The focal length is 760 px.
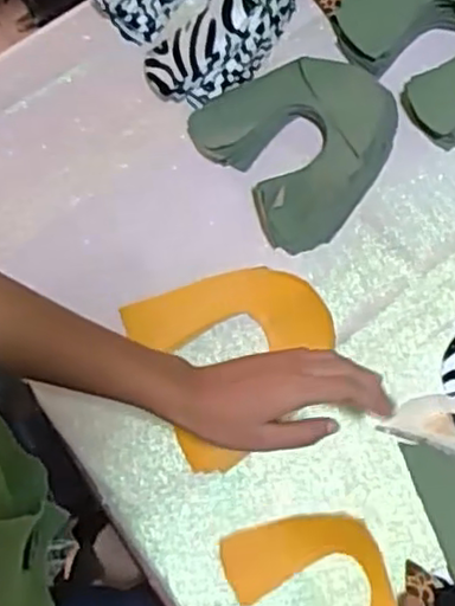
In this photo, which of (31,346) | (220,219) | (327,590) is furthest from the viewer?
(220,219)

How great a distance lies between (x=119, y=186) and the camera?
71.6 centimetres

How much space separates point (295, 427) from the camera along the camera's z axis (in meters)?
0.54

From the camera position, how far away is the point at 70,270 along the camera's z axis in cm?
69.3

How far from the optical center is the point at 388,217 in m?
0.69

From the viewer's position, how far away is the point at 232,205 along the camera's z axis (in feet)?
2.31

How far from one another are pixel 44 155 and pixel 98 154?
50 mm

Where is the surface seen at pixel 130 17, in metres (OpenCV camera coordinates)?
(-0.093, -0.275, 0.709)

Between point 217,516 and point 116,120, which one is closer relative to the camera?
point 217,516

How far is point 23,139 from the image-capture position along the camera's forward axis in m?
0.72

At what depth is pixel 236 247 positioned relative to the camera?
27.32 inches

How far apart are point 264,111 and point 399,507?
36.4 cm

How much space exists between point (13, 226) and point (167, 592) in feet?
1.11

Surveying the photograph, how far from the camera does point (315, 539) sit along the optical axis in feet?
2.12

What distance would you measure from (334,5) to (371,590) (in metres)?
0.53

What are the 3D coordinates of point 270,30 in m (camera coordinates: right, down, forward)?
(0.041, -0.266, 0.712)

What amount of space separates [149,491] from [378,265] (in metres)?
0.28

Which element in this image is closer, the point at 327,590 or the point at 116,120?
the point at 327,590

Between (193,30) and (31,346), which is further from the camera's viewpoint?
(193,30)

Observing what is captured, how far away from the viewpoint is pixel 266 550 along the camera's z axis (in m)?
0.65

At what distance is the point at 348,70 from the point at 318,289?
0.21 metres

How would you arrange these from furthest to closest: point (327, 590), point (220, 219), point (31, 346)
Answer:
point (220, 219)
point (327, 590)
point (31, 346)

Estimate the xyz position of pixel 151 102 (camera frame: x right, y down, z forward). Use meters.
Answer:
(-0.075, -0.197, 0.730)
